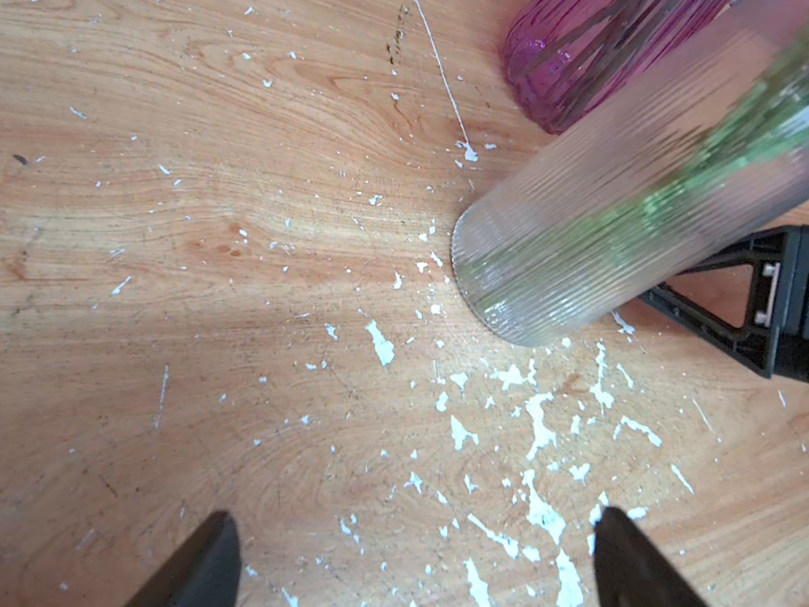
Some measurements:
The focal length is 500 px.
**Is the target, the purple vase seen at (653, 0), left or right of where the fingers are?
A. right
B. left**
A

**Determine, in the wrist camera frame, whether the TCP must shift up or down to point straight at the purple vase seen at (653, 0).
A. down
B. up**
B

**Please tell me the depth of the purple vase seen at (653, 0) as seen from the camera.
A. 293 millimetres
B. 165 millimetres
C. 518 millimetres
D. 93 millimetres**
A

